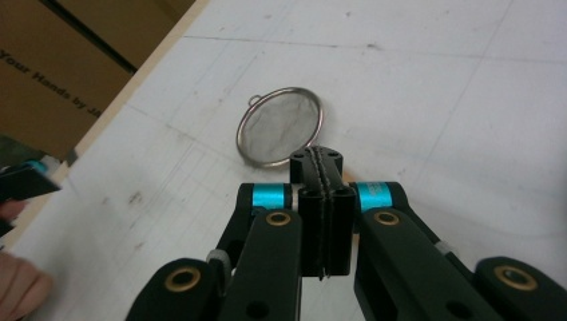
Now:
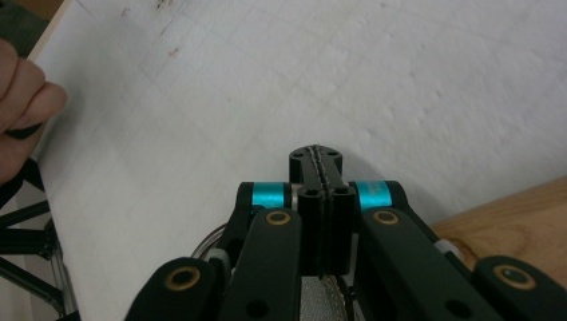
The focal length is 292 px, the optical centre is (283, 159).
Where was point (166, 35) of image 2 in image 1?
[135, 228]
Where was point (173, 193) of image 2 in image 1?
out of view
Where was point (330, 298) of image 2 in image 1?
out of view
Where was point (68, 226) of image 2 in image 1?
out of view
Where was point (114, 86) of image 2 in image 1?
[90, 268]
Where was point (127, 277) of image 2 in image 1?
out of view
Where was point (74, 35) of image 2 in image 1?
[62, 212]
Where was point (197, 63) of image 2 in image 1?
[155, 259]
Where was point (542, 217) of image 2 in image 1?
out of view
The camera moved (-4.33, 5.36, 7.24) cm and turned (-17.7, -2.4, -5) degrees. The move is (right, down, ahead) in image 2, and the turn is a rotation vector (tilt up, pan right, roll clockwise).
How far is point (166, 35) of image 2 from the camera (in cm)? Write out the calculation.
In image 1: (135, 228)
Lens distortion: small
With the camera's turn undone = (135, 228) rotated by (17.7, 2.4, 5) degrees = (151, 124)
Shift in y = 124 − 35 = 89 px
Pixels from centre = 124 − 159 = -35 px
Depth = (focal length × move down − pixels from centre × move ahead) / shift = (292 × 5.36 − (-35) × 7.24) / 89 = (1565.12 − (-253.4)) / 89 = 1818.52 / 89 = 20.4 cm
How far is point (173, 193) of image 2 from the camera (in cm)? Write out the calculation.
In image 1: out of view, so can't triangulate
Depth by eye ≈ 15.3 cm
